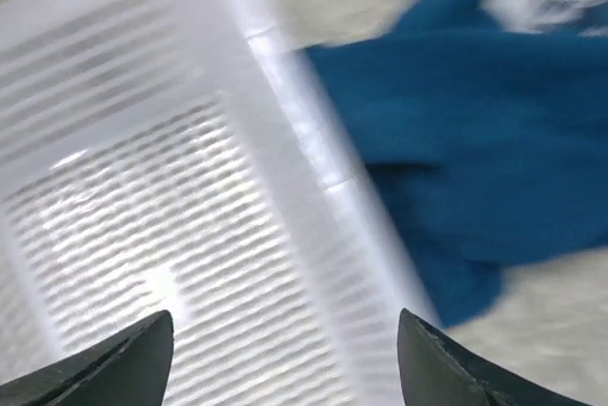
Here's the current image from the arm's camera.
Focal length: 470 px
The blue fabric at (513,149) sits 0.205 meters from the gripper's fingertips.
